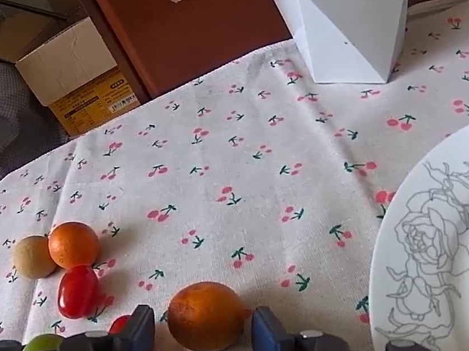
Question: Which way do you tap the brown fruit at pixel (x=206, y=315), left or right in this view, to open the gap between it and the red cherry tomato at pixel (x=79, y=289)?
Answer: Right.

Question: Wiping the photo from its left edge toward its right edge, which gets reached sooner, the small orange at pixel (x=72, y=243) or the brown fruit at pixel (x=206, y=315)?
Answer: The small orange.

Question: Say the red cherry tomato at pixel (x=79, y=289) is blown rightward. Does it drift toward the middle or the edge of the image?
Answer: The middle.

Question: If this were one lens of a stereo pair, which would show the smaller disparity between left and right images: the brown fruit at pixel (x=206, y=315) or the small orange at pixel (x=72, y=243)?
Answer: The small orange.

